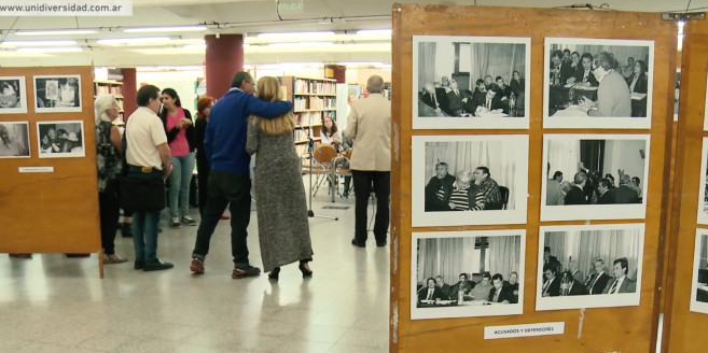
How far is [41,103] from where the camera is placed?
429 cm

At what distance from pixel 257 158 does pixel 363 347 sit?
1671mm

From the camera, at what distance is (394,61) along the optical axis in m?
1.94

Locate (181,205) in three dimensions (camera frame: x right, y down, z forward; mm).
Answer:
(-2023, 335, 6828)

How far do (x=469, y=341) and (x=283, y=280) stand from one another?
268cm

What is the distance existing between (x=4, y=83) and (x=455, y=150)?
3798 mm

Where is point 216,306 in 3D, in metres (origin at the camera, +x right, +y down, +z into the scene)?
(-0.95, 0.90, 4.04)

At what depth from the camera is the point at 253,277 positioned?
15.5 ft

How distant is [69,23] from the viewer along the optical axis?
37.3 ft

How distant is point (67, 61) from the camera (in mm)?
16838

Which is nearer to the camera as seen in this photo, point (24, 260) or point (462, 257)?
point (462, 257)

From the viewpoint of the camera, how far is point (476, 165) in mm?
2045

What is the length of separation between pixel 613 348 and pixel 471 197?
85cm

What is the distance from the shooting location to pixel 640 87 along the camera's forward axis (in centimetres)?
211

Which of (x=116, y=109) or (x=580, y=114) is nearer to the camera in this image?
(x=580, y=114)

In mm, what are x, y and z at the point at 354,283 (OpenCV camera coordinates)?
(-1, 838, 4584)

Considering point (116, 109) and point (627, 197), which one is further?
point (116, 109)

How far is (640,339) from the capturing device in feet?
7.47

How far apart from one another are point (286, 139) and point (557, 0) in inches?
252

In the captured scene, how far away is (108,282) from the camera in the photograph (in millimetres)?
4585

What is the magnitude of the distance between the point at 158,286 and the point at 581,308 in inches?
129

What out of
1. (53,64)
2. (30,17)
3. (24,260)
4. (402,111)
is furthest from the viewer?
(53,64)

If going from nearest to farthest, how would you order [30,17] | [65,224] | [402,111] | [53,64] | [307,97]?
[402,111] → [65,224] → [30,17] → [307,97] → [53,64]
